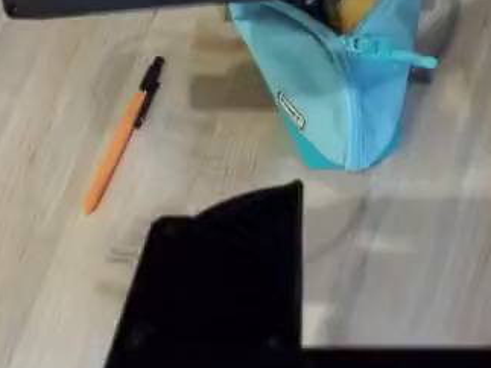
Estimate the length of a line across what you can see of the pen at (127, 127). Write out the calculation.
Actual span ~ 14.7 cm
Endpoints: (84, 213), (162, 58)
Span in pixels = sqrt((162 - 84)**2 + (213 - 58)**2) = 174 px
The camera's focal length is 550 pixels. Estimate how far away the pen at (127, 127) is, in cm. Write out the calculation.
Depth = focal length * actual span / span in pixels = 550 * 14.7 / 174 = 46.5 cm
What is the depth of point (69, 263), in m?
0.462
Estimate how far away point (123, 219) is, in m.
0.462
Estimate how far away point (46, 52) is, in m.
0.500
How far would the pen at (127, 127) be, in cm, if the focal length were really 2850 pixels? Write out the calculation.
Depth = focal length * actual span / span in pixels = 2850 * 14.7 / 174 = 240.8 cm
